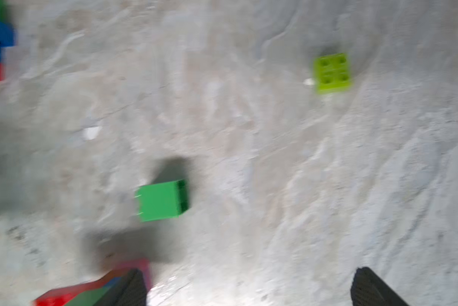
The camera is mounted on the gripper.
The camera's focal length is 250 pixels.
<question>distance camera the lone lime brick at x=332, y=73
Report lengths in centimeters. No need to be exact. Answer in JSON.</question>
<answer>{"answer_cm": 25}</answer>
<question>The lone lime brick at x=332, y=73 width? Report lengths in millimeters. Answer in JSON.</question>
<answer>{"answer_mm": 35}</answer>
